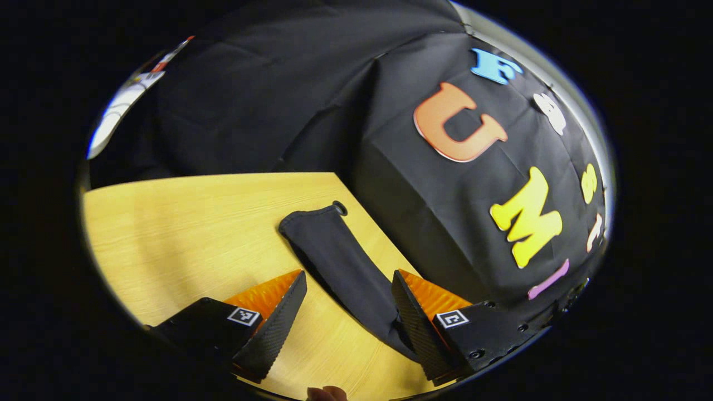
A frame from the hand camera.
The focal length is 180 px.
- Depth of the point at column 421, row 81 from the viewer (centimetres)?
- Approximately 43.0 centimetres.
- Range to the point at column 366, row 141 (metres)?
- Approximately 0.524 metres.
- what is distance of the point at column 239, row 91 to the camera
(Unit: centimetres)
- Approximately 35.4 centimetres.
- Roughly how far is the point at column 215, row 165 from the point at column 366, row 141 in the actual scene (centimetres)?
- Approximately 58.6 centimetres.
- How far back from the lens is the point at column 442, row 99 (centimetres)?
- Approximately 42.4 centimetres.
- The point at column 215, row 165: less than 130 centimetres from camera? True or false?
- True.
